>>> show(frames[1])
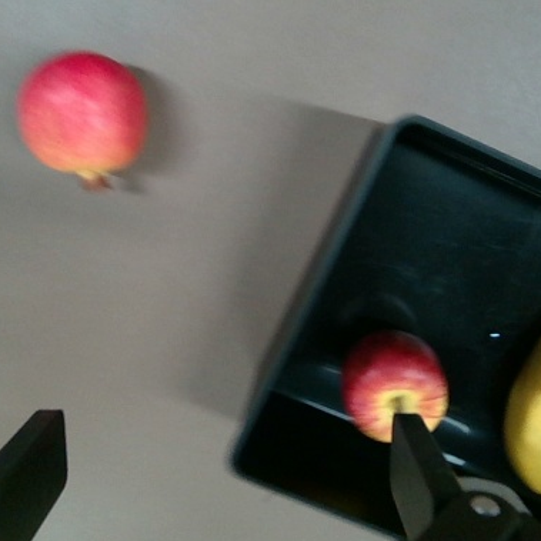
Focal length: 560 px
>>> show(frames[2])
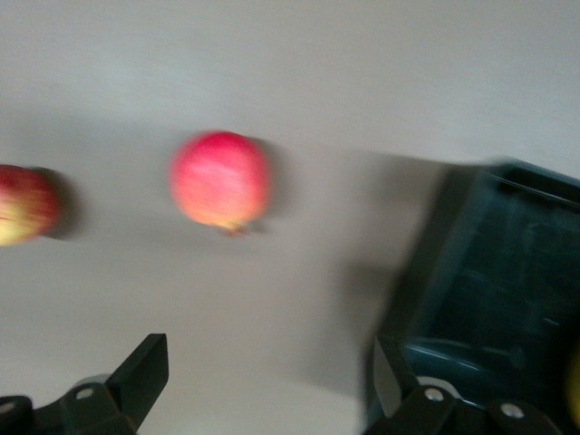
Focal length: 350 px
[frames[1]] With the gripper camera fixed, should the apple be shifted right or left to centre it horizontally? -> left
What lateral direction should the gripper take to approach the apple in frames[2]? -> left
